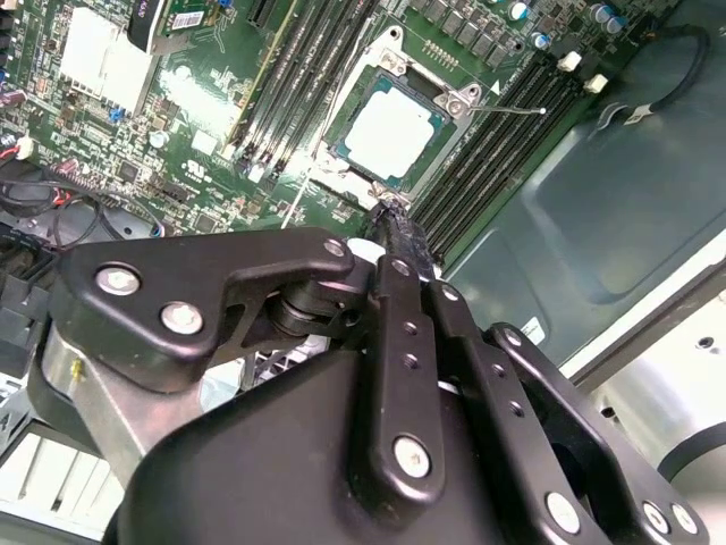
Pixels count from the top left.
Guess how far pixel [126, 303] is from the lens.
0.067 metres
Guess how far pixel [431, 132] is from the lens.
0.269 metres
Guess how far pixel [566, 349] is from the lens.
0.188 metres
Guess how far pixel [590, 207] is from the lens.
0.229 metres
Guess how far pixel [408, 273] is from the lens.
0.120 metres
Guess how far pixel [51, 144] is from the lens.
0.288 metres
